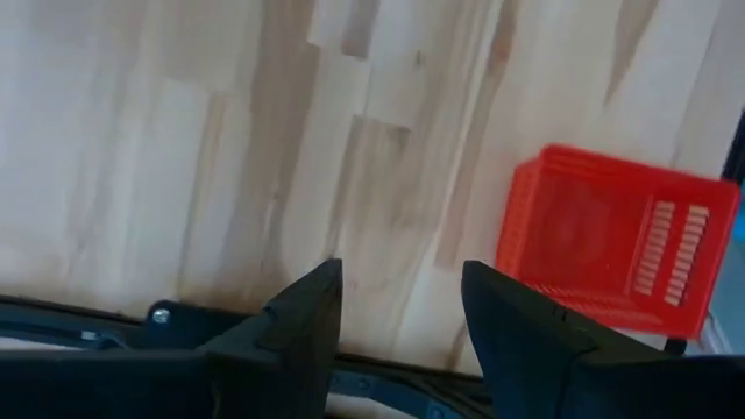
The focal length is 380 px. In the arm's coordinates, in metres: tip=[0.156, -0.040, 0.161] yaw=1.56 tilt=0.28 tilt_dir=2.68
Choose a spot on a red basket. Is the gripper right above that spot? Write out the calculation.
Red basket: at (614, 238)
Going straight down, the gripper lands at: (360, 214)
Gap right in the image: about 0.214 m
Gap up in the image: about -0.023 m
Image right, in the arm's axes = (cos(yaw), sin(yaw)) = (cos(1.56), sin(1.56)) = (0.011, 1.000)
Image up, in the arm's axes = (-sin(yaw), cos(yaw)) = (-1.000, 0.011)
Move = gap right * image right + gap up * image up = 0.214 * (0.011, 1.000) + (-0.023) * (-1.000, 0.011) = (0.025, 0.214) m
Goal = tip + move = (0.156, -0.040) + (0.025, 0.214) = (0.181, 0.174) m
Distance to move = sqrt(0.025^2 + 0.214^2) = 0.215 m
Lined up (within 0.02 m)? 0.215 >= 0.02, so no
